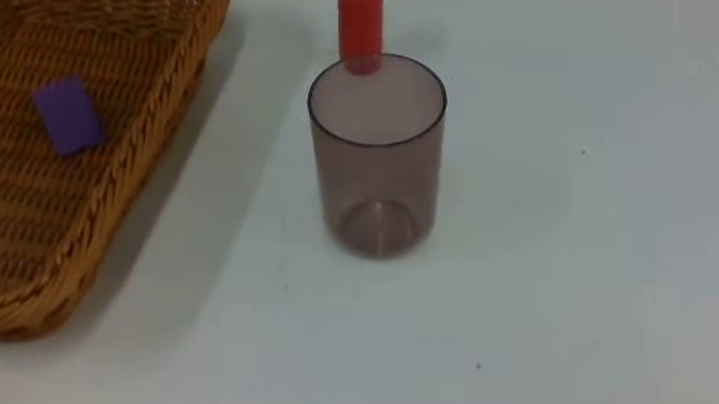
| the purple block measured width (centimetres) | 3.3 |
| distance camera to the basket (centimetres) | 48.4 |
| the purple block near [66, 114] / the basket near [154, 143] distance (centimetres) | 7.5 |
